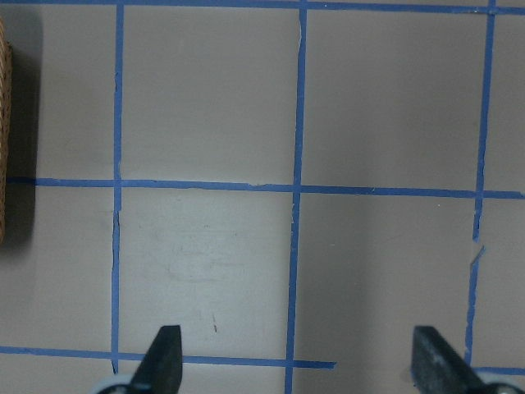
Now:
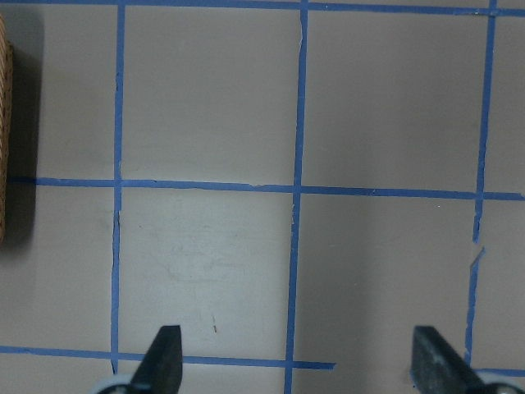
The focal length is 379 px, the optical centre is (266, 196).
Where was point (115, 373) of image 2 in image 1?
[115, 373]
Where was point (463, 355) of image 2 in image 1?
[464, 354]
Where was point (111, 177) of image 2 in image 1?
[111, 177]
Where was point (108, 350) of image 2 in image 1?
[108, 350]
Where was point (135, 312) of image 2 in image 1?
[135, 312]
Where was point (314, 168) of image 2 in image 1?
[314, 167]
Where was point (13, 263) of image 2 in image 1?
[13, 263]
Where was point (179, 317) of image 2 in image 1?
[179, 317]
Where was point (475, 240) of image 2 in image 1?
[475, 239]
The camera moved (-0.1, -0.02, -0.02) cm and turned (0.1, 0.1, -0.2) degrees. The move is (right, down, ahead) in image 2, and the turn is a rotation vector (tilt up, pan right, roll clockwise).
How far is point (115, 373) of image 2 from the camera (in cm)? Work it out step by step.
In image 1: (115, 373)
Lens distortion: small
With the camera's turn undone = (115, 373) rotated by (-0.1, -0.1, 0.2) degrees = (113, 373)
Shift in x = 113 - 115 = -2 px, too small to triangulate
Estimated depth: about 52.3 cm
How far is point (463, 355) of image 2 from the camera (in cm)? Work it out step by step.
In image 1: (464, 354)
Lens distortion: small
With the camera's turn undone = (464, 354) rotated by (-0.1, -0.1, 0.2) degrees = (463, 355)
Shift in x = 463 - 463 = 0 px, too small to triangulate
Estimated depth: about 51.3 cm
